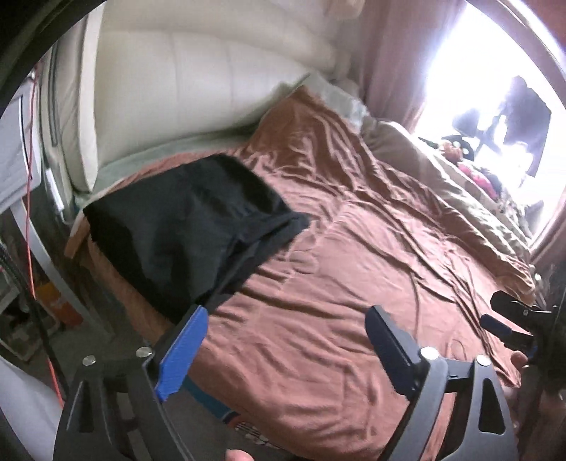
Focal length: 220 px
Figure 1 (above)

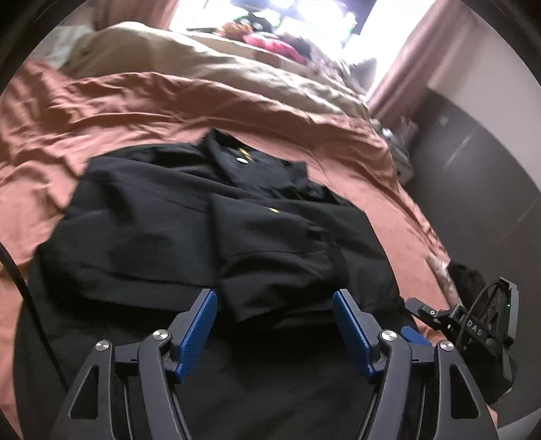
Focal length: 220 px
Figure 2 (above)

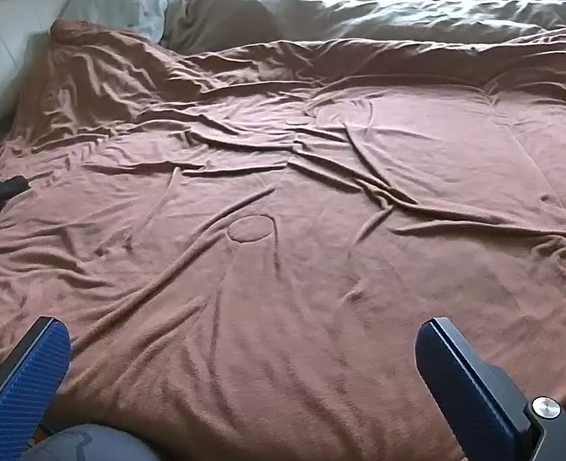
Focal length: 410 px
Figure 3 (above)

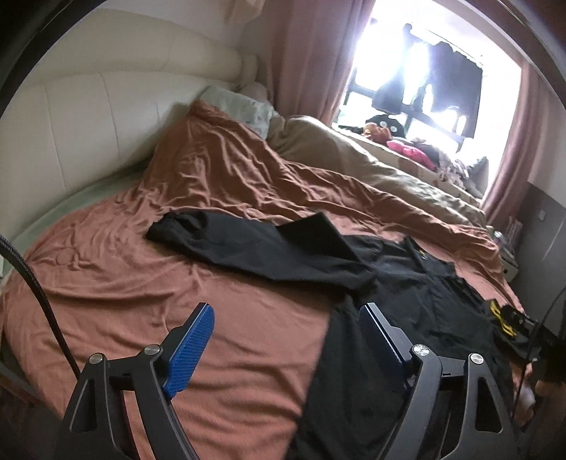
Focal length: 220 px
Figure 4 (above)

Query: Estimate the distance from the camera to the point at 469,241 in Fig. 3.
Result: The camera is separated from the point at 469,241 in Fig. 3 by 35.4cm.
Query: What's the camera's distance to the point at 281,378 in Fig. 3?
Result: Along the camera's viewing axis, the point at 281,378 in Fig. 3 is 27.4cm out.
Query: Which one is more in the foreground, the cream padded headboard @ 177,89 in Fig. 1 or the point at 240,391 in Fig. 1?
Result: Comparing the cream padded headboard @ 177,89 in Fig. 1 with the point at 240,391 in Fig. 1, the nearer to the camera is the point at 240,391 in Fig. 1.
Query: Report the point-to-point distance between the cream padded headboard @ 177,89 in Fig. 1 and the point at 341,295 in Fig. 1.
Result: The point at 341,295 in Fig. 1 lies at a distance from the cream padded headboard @ 177,89 in Fig. 1 of about 64.8cm.
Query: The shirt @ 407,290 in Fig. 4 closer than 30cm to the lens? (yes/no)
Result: no
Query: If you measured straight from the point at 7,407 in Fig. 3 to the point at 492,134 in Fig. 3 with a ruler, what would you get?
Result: The distance of the point at 7,407 in Fig. 3 from the point at 492,134 in Fig. 3 is about 59.7cm.
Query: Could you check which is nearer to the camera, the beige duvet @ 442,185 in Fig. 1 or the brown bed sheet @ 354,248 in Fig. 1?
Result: Looking at the beige duvet @ 442,185 in Fig. 1 and the brown bed sheet @ 354,248 in Fig. 1, what sits nearer the lens is the brown bed sheet.
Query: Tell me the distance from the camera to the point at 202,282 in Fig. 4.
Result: The scene depth at the point at 202,282 in Fig. 4 is 34.7cm.
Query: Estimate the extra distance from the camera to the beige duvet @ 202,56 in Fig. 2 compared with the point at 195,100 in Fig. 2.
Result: Measured from the camera, the beige duvet @ 202,56 in Fig. 2 sits behind the point at 195,100 in Fig. 2 by 14.5cm.
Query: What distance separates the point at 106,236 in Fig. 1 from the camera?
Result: Looking through the camera, the point at 106,236 in Fig. 1 is about 25.5cm away.
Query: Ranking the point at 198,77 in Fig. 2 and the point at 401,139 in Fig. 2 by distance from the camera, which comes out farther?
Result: When the point at 198,77 in Fig. 2 and the point at 401,139 in Fig. 2 are compared by camera distance, the farther is the point at 401,139 in Fig. 2.
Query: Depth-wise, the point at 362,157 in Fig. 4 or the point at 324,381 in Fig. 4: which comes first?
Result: Comparing how far the point at 362,157 in Fig. 4 and the point at 324,381 in Fig. 4 are from the camera, the nearer is the point at 324,381 in Fig. 4.
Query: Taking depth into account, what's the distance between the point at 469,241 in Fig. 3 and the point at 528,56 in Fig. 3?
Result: Measured point to point, the point at 469,241 in Fig. 3 and the point at 528,56 in Fig. 3 are 52.5cm apart.
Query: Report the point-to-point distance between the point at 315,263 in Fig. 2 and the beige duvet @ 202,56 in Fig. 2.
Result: Between the point at 315,263 in Fig. 2 and the beige duvet @ 202,56 in Fig. 2, the distance is 84.8cm.
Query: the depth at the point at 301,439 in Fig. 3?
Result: The depth of the point at 301,439 in Fig. 3 is 23.4cm.
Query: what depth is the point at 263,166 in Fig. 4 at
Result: From where the picture was taken, the point at 263,166 in Fig. 4 is about 70.9cm away.
